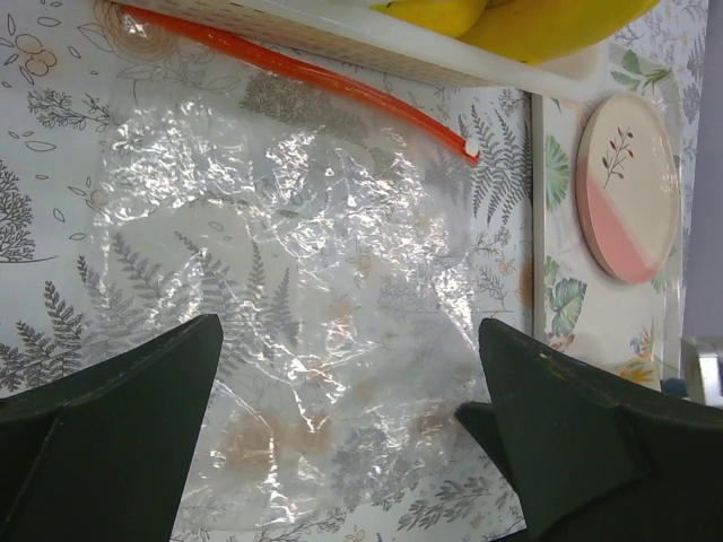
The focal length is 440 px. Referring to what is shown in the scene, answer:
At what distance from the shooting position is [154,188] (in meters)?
0.229

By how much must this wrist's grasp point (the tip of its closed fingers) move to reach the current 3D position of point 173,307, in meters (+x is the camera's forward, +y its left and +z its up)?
(0.087, 0.095, 0.001)

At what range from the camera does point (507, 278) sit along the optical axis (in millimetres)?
396

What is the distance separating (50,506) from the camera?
6.8 cm

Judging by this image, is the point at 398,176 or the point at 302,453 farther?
the point at 398,176

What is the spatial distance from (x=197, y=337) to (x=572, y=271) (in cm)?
41.0

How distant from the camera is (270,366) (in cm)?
26.9

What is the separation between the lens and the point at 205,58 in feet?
0.794

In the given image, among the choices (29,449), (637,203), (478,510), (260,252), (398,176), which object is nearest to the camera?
(29,449)

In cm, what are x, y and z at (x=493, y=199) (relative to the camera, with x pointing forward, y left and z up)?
(38.2, -12.1, 6.6)

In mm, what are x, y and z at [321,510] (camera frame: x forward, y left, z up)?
(293, 21, -157)

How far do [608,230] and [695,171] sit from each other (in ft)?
1.124

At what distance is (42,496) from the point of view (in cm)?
6.6

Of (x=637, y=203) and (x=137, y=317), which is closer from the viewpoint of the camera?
(x=137, y=317)

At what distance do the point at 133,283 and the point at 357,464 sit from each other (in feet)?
0.627

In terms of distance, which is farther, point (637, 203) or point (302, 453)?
point (637, 203)

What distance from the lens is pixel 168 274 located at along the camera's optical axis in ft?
0.771

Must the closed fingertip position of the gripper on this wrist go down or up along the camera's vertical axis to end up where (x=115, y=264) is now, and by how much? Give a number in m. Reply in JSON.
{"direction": "up", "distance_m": 0.023}

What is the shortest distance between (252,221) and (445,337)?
0.181m

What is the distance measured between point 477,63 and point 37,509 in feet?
0.746

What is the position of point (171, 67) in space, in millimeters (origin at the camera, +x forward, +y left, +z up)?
(232, 96, 110)

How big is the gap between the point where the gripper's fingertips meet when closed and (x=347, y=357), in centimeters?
15.7

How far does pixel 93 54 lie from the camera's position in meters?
0.212

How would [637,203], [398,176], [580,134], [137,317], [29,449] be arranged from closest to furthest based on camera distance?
[29,449] < [137,317] < [398,176] < [580,134] < [637,203]

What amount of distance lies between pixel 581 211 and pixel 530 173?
0.248ft

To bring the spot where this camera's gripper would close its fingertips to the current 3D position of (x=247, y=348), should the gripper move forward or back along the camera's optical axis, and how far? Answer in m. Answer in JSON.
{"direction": "forward", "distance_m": 0.112}

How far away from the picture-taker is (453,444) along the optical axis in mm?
363
